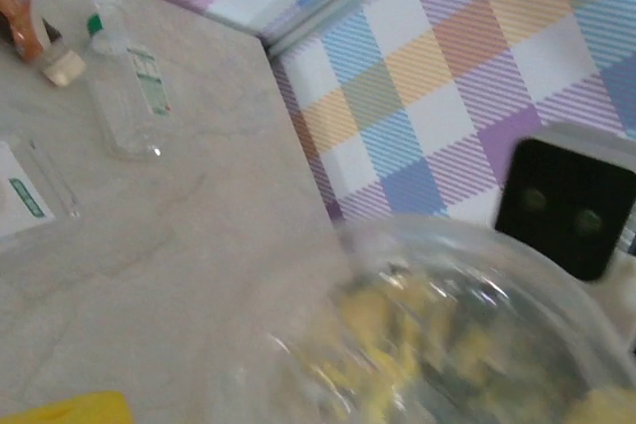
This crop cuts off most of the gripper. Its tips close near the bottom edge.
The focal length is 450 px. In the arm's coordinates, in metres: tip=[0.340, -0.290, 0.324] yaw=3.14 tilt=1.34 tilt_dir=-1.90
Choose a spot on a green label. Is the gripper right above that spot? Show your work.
Green label: at (150, 83)
Where the gripper would land: left of the image
Gap right in the image ~ -0.011 m, after correcting for the viewing angle (in raw pixels, the point is right of the landing spot)
Gap up in the image ~ 0.355 m
Image right, in the arm's axes = (cos(yaw), sin(yaw)) = (cos(3.14), sin(3.14)) = (-1.000, 0.002)
Image up, in the arm's axes = (-sin(yaw), cos(yaw)) = (-0.002, -1.000)
Move = gap right * image right + gap up * image up = -0.011 * (-1.000, 0.002) + 0.355 * (-0.002, -1.000) = (0.010, -0.355) m
Goal = tip + move = (0.340, -0.290) + (0.010, -0.355) = (0.350, -0.645) m
Length of the move = sqrt(0.010**2 + (-0.355)**2) = 0.355 m
Lined up (within 0.02 m)? 0.355 >= 0.02, so no
